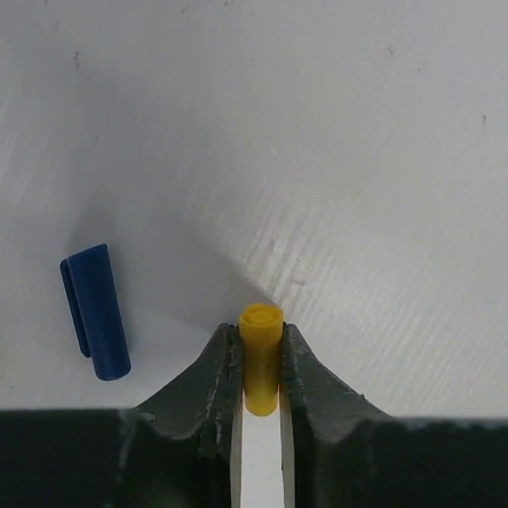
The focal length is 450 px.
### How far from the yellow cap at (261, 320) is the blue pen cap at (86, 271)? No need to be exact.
Approx. 5 cm

